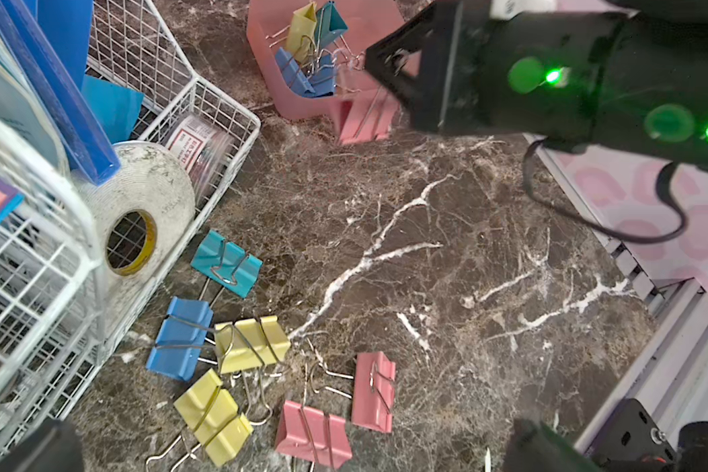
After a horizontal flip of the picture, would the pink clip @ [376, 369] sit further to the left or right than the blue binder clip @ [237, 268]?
Left
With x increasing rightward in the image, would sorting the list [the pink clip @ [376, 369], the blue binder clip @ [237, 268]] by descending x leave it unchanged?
Yes
